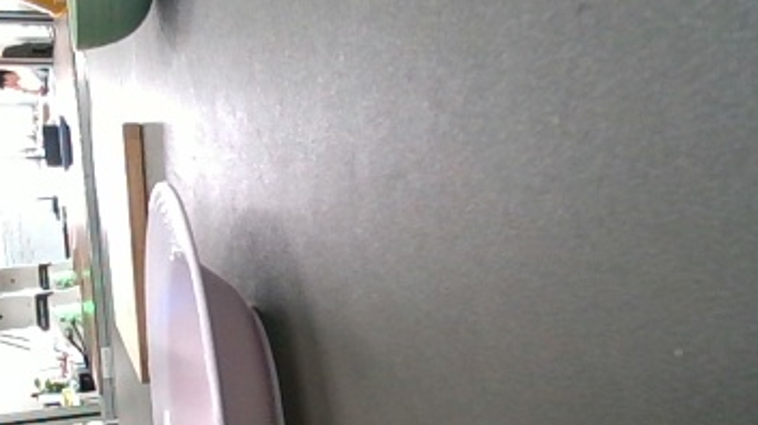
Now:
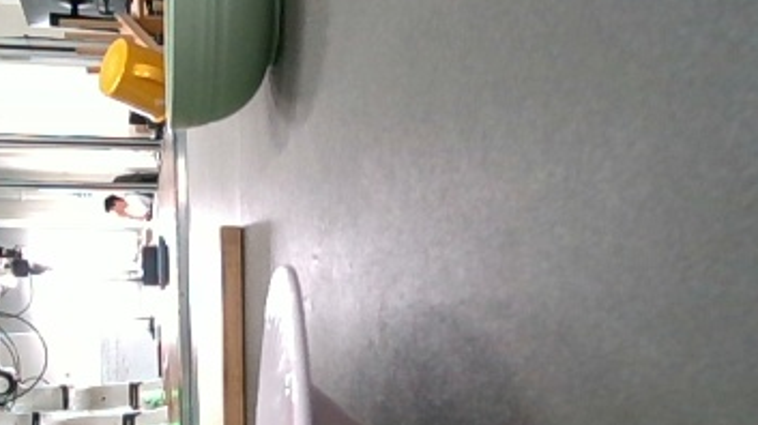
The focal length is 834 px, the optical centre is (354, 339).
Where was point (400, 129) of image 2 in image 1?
[237, 84]
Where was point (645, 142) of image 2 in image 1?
[324, 127]
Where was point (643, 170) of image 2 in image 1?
[324, 140]
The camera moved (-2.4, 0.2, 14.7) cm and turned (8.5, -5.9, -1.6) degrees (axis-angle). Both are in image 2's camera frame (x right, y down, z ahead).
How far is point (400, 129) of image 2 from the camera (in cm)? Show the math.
Match in image 1: (237, 84)
Lens distortion: small
With the camera's turn undone = (237, 84) rotated by (-8.5, 5.9, 1.6) degrees = (331, 214)
Shift in y = 214 - 129 = 85 px
Pixels from centre = 214 - 339 = -125 px
Depth = (focal length * move down - pixels from centre * move ahead) / shift = (834 * 0.2 - (-125) * 14.7) / 85 = (166.8 - (-1837.5)) / 85 = 2004.3 / 85 = 23.6 cm
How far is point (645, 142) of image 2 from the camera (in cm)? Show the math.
Match in image 1: (324, 127)
Lens distortion: small
With the camera's turn undone = (324, 127) rotated by (-8.5, 5.9, 1.6) degrees = (414, 255)
Shift in x = 414 - 645 = -231 px
Pixels from centre = 414 - 354 = 60 px
Depth = (focal length * move right - pixels from centre * move ahead) / shift = (834 * (-2.4) - 60 * 14.7) / (-231) = (-2001.6 - 882) / (-231) = -2883.6 / (-231) = 12.5 cm
